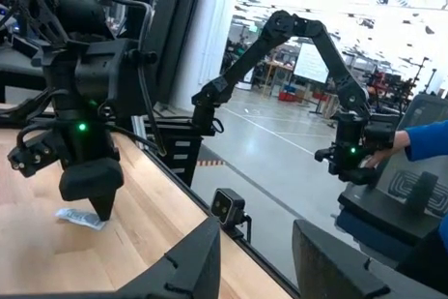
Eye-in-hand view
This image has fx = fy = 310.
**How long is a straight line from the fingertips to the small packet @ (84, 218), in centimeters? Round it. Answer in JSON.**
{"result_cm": 32}

